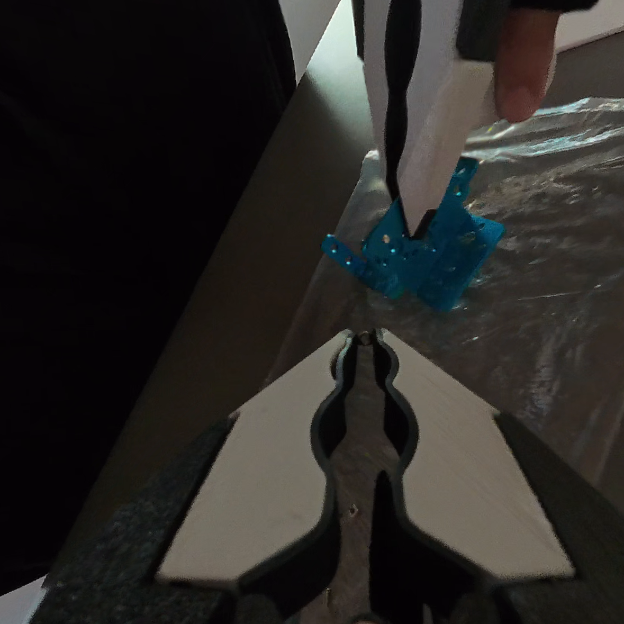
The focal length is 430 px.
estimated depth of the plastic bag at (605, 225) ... 17 centimeters
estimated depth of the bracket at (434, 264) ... 19 centimeters
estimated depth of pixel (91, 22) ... 28 centimeters
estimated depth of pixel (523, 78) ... 15 centimeters
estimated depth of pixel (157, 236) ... 32 centimeters
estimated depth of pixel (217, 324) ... 31 centimeters
